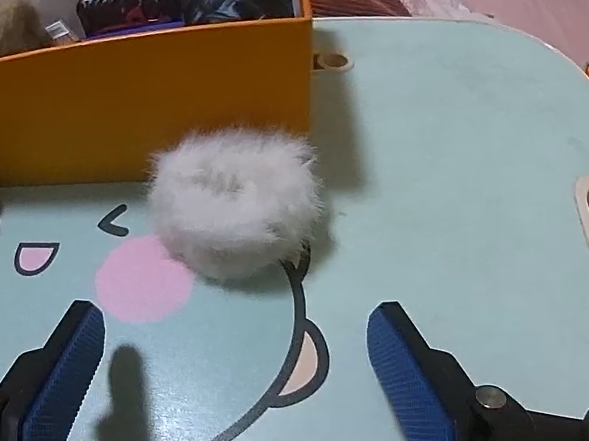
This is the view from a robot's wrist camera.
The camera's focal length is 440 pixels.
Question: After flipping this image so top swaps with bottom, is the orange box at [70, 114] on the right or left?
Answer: Left.

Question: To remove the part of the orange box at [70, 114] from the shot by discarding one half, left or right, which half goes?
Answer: Left.

